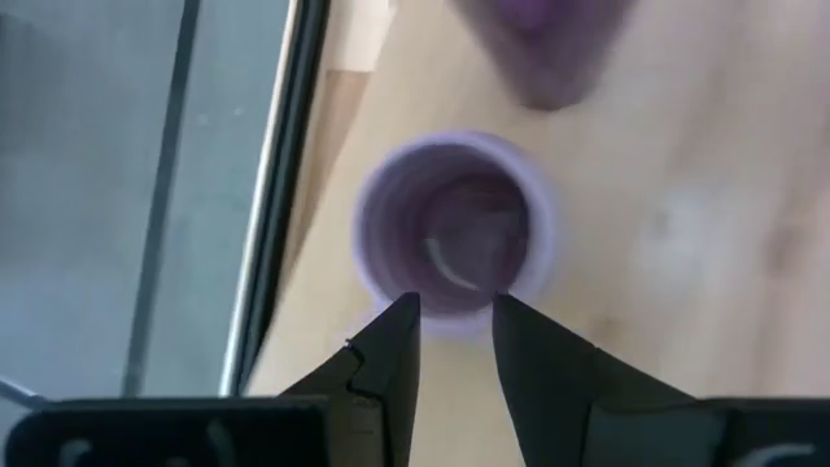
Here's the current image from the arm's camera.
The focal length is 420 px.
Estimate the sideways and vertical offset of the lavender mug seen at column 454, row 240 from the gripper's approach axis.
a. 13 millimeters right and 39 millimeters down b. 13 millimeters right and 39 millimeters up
a
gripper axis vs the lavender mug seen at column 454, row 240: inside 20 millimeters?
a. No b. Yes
a
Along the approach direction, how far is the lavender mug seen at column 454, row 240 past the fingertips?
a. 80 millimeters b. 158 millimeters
b
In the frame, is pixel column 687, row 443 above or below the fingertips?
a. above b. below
b
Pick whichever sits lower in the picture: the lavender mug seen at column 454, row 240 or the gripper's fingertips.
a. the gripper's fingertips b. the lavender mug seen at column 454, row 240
a
